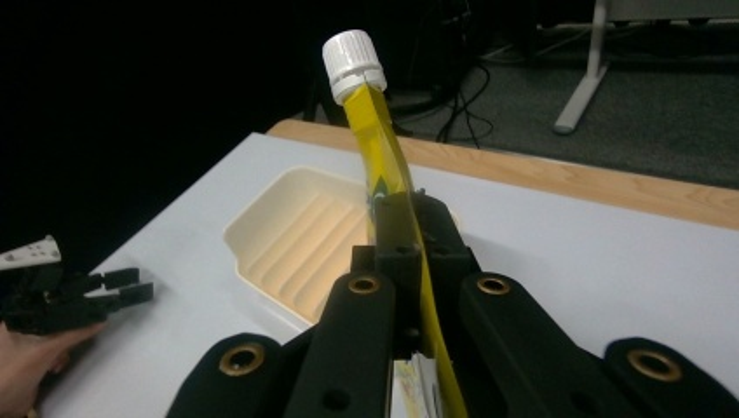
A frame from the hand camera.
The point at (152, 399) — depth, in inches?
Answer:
15.5 inches
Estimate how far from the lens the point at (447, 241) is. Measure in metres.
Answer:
0.087 metres
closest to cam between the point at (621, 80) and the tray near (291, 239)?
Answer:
the tray near (291, 239)
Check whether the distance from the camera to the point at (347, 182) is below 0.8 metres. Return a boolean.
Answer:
true
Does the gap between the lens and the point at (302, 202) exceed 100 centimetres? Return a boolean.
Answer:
false
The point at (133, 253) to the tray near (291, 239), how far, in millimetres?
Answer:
321 millimetres
